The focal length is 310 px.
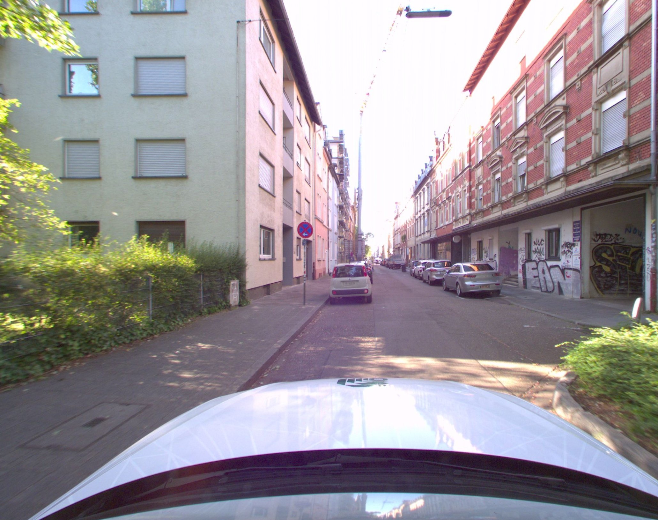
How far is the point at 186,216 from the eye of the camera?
11.0 meters

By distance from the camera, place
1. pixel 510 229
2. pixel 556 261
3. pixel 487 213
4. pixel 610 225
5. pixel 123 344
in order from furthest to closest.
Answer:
pixel 487 213 > pixel 510 229 > pixel 556 261 > pixel 610 225 > pixel 123 344

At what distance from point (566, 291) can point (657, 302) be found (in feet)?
12.5

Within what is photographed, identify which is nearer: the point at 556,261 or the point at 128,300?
the point at 128,300

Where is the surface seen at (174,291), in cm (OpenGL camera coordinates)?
(-332, -68, -710)

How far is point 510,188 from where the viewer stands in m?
16.2

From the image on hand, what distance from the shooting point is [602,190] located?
27.3 feet

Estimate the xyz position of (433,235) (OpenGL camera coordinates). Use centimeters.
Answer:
(1228, 280, -3508)

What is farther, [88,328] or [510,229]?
[510,229]

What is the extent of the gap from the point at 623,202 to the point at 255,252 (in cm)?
1355

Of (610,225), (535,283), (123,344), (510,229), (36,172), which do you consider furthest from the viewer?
(510,229)

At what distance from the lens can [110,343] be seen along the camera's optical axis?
5342 millimetres

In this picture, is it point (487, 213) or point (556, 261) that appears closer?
point (556, 261)

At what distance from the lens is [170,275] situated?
680cm

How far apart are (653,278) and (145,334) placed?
484 inches

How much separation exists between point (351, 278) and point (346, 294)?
0.63m

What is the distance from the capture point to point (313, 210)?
23853mm

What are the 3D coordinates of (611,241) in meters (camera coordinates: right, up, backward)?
(10.33, 0.65, -10.38)

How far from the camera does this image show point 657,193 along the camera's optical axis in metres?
7.59

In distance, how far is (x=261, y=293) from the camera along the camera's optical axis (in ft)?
40.7

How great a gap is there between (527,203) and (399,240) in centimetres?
6191

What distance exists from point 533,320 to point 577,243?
540cm

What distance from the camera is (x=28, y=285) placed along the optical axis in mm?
4229
